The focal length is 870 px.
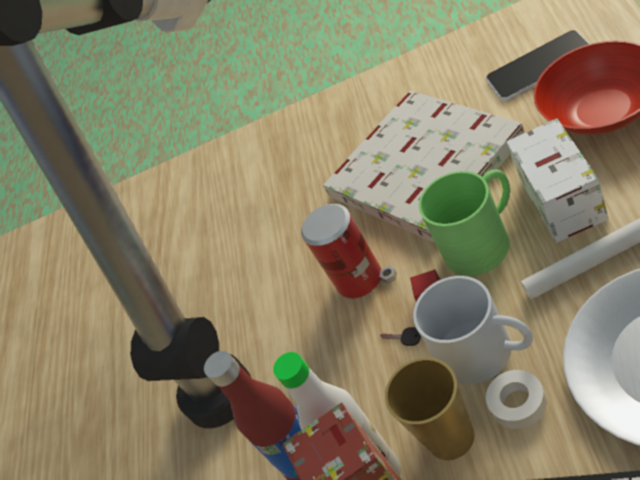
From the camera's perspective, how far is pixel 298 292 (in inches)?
46.87

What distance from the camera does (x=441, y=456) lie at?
93.4 cm

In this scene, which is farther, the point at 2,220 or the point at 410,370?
the point at 2,220

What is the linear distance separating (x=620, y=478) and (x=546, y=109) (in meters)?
0.528

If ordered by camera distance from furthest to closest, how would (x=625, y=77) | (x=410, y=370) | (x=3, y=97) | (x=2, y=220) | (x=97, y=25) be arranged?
(x=2, y=220) → (x=625, y=77) → (x=97, y=25) → (x=410, y=370) → (x=3, y=97)

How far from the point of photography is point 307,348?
3.678 ft

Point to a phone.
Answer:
(531, 66)

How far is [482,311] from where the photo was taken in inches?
40.04

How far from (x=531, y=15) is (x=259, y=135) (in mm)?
476

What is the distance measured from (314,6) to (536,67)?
7.660ft

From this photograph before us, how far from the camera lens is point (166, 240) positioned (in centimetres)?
138.0

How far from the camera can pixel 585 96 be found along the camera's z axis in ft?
3.931

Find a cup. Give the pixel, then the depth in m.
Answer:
(426,399), 0.948 m

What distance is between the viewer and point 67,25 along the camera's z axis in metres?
0.947

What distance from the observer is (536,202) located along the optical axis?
1.078m

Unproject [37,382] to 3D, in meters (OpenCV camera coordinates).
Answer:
(-0.419, 0.211, 1.292)

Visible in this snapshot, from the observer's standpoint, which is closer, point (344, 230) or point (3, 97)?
point (3, 97)

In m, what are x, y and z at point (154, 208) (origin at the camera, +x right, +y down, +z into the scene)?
(-0.275, -0.052, 1.447)

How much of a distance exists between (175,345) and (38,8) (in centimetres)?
39.8
